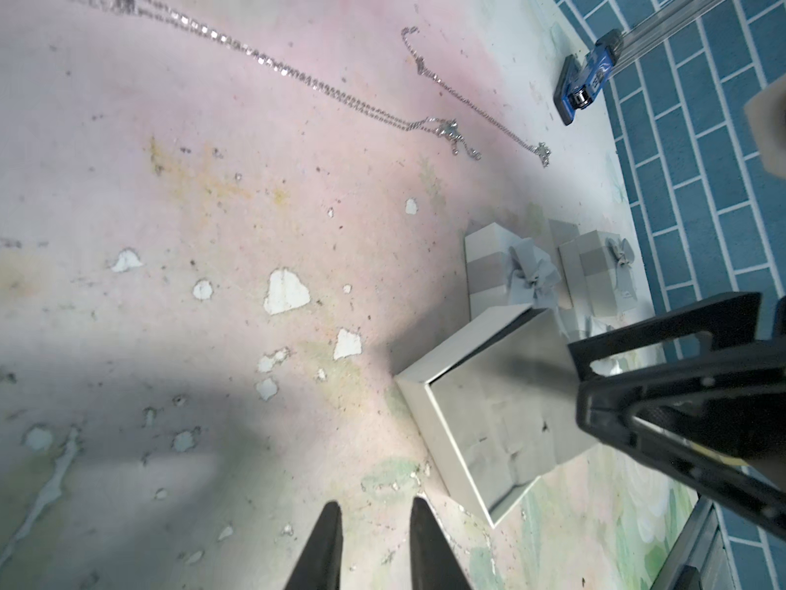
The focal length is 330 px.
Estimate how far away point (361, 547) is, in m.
0.13
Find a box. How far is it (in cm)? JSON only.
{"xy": [495, 287], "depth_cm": 20.1}
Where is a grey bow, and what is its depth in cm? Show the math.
Pixel: (623, 252)
Edge pixels: (619, 243), (629, 296)
Size in pixels = √((629 − 619)² + (296 − 243)²) = 54 px
Physical size ≈ 4.8 cm
Depth = focal length × physical size / size in pixels = 330 × 4.8 / 54 = 29.3 cm
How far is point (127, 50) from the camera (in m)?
0.11
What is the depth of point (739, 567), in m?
0.49
